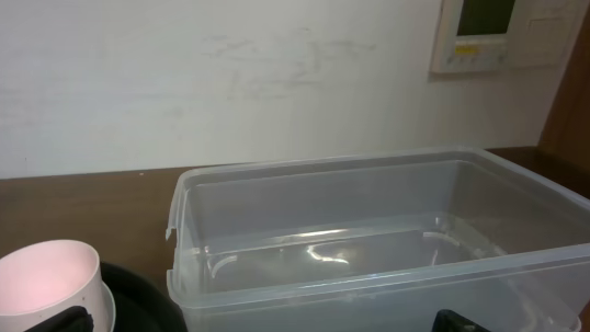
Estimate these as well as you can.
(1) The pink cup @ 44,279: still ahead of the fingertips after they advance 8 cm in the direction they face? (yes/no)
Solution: yes
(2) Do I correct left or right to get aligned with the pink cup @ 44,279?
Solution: left
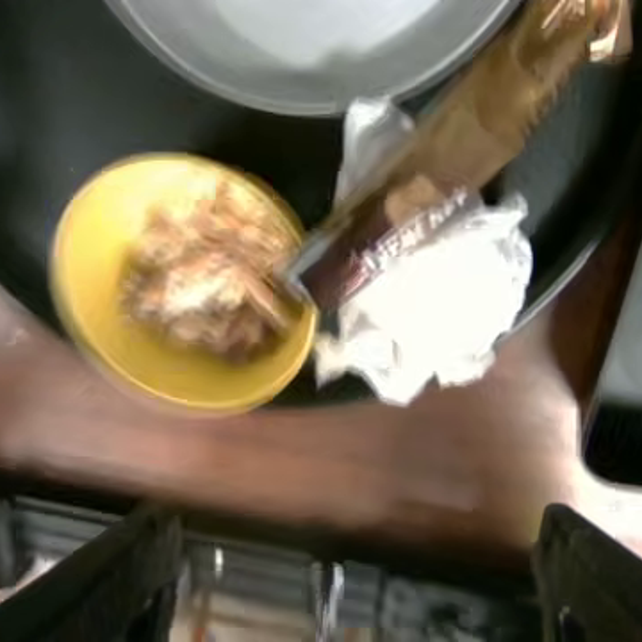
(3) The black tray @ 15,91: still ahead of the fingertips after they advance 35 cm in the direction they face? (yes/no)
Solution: no
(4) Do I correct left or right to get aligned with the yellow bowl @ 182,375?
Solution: left
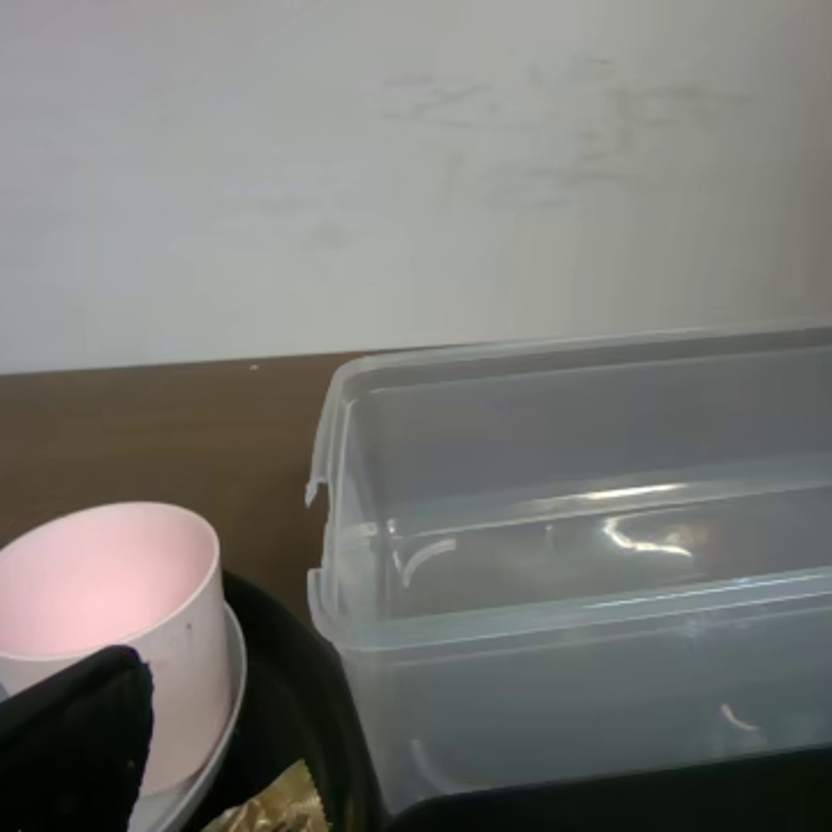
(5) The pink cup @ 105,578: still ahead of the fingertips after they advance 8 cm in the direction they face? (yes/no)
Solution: yes
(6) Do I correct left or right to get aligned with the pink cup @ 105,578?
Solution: left
